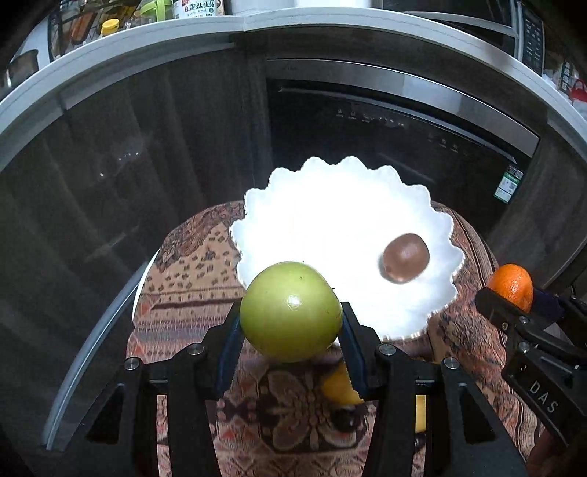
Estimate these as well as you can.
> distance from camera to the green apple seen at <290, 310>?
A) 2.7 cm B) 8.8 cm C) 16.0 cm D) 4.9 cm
B
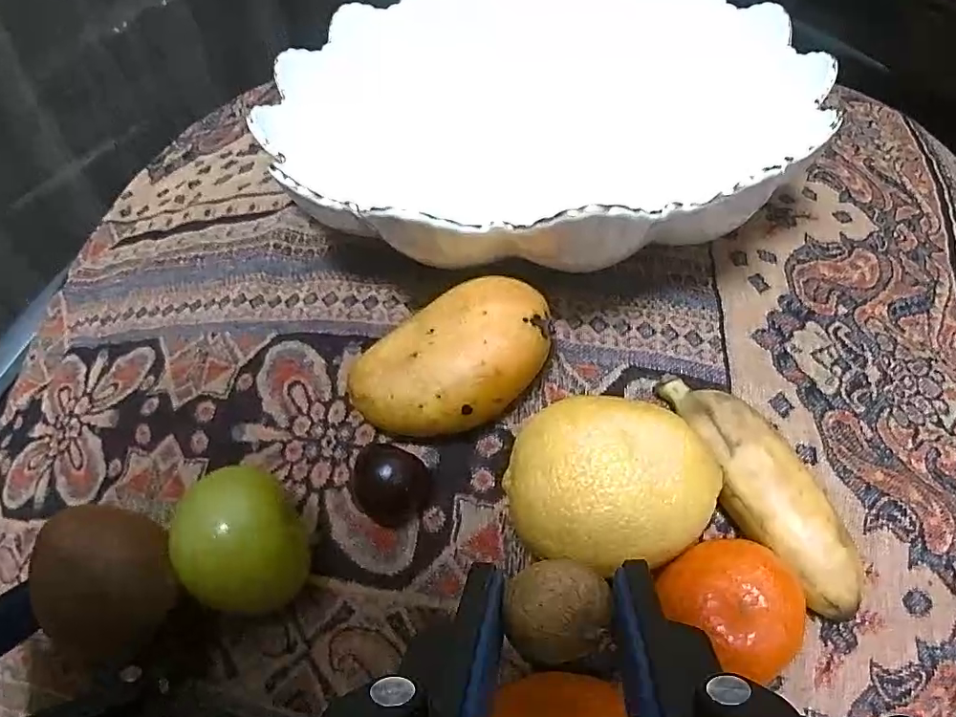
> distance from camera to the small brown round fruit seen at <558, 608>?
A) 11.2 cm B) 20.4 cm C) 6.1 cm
A
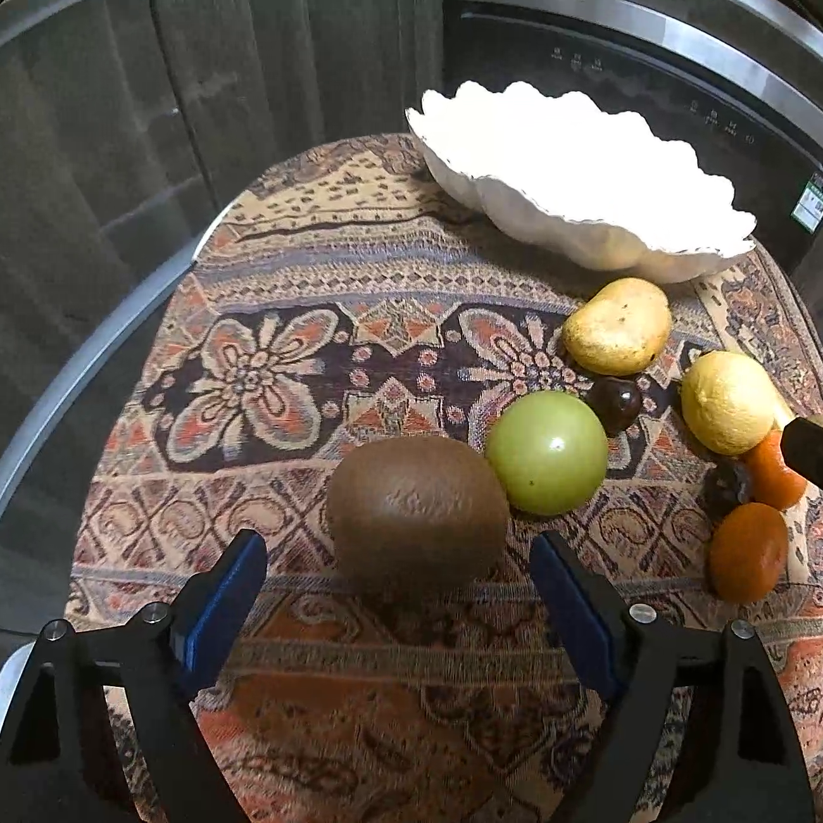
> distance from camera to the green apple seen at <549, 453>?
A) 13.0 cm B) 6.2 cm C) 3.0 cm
A
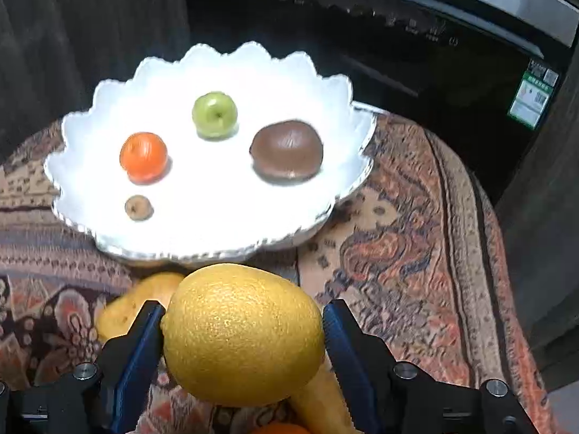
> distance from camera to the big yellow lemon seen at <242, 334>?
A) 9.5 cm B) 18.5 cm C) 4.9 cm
A
